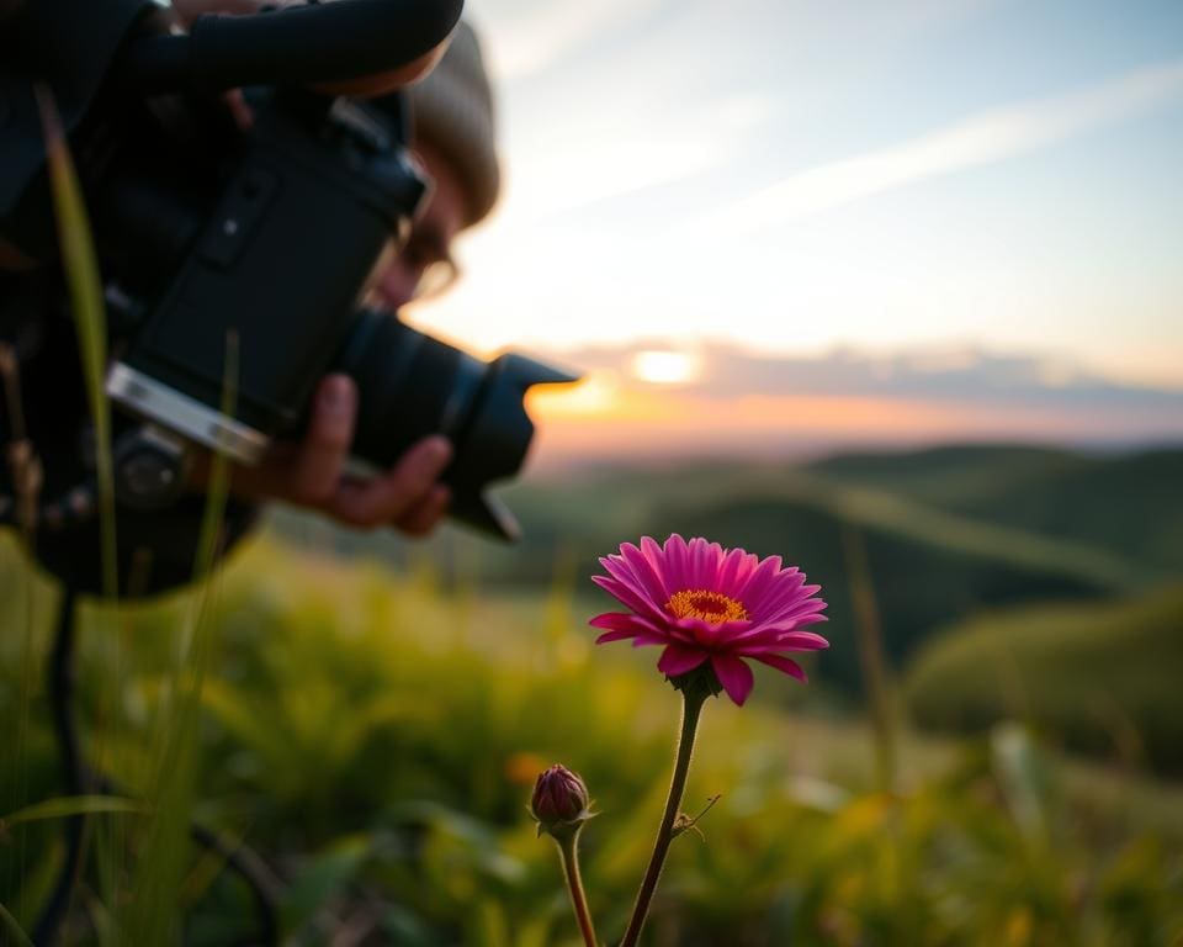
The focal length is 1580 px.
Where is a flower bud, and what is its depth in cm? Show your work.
Pixel: (560, 800)
Edges: (558, 835), (560, 763)
Span in the image = √((560 − 558)² + (835 − 763)²) = 72 px
Physical span ≈ 2.2 cm
Depth = focal length × physical span / span in the image = 1580 × 2.2 / 72 = 48.3 cm
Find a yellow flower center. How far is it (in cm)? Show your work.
Pixel: (706, 606)
Edges: (667, 602), (747, 612)
Span in the image = √((747 − 667)² + (612 − 602)²) = 81 px
Physical span ≈ 2.4 cm
Depth = focal length × physical span / span in the image = 1580 × 2.4 / 81 = 46.8 cm
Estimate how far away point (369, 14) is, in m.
0.668
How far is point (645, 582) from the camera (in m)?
0.467
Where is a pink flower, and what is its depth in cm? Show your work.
Pixel: (710, 608)
Edges: (592, 578), (828, 643)
Span in the image = √((828 − 592)² + (643 − 578)²) = 245 px
Physical span ≈ 7.2 cm
Depth = focal length × physical span / span in the image = 1580 × 7.2 / 245 = 46.4 cm
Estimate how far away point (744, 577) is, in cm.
47.4
